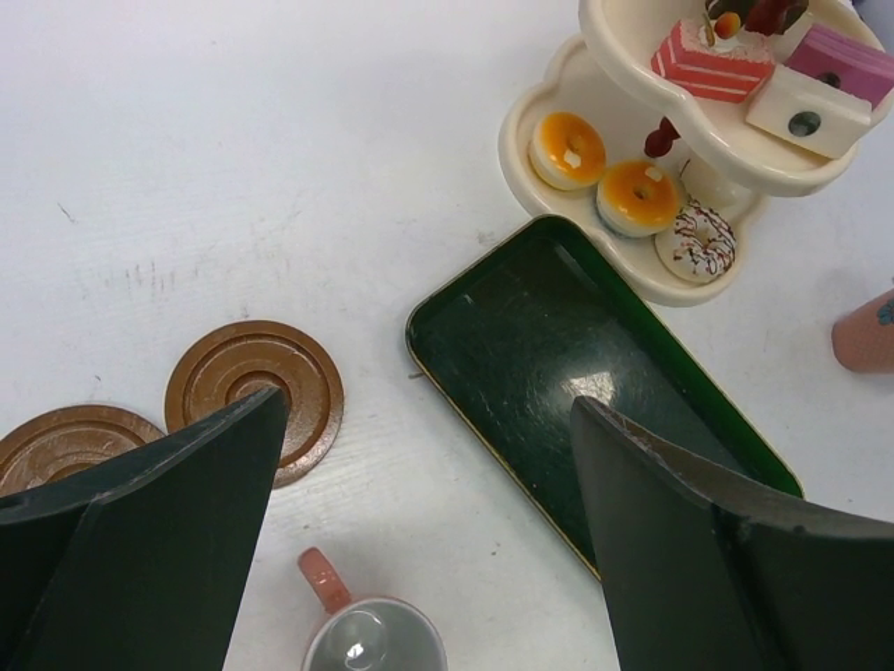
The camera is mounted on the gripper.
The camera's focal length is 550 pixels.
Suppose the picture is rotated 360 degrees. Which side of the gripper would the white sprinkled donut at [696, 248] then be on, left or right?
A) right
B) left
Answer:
A
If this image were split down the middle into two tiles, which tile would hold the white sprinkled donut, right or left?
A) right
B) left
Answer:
A
